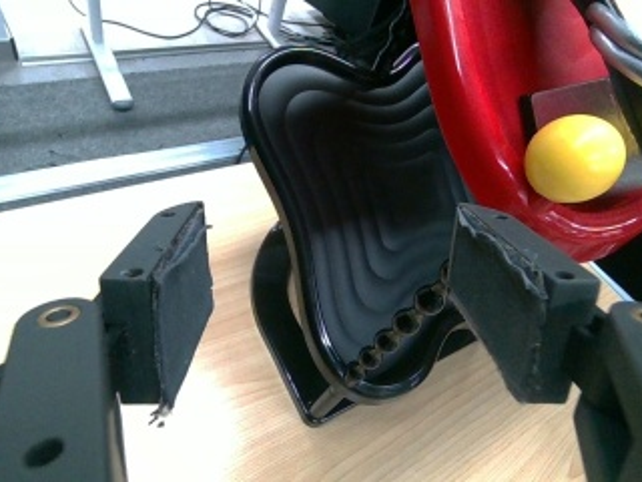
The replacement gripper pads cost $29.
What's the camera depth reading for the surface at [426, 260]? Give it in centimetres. 41.4 centimetres.
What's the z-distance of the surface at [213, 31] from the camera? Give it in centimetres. 191.0 centimetres.
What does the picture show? Two dark gripper jaws reach toward a glossy black object with a ridged surface and a row of round holes, beside a shiny red object holding a yellow ball on a table.
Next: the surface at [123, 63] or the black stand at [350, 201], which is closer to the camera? The black stand at [350, 201].
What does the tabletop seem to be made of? Light wood or wood laminate
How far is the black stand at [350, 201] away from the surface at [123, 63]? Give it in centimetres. 158.5 centimetres.
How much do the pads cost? $29
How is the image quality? The picture is fairly bright but a little soft and grainy.
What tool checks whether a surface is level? A spirit level
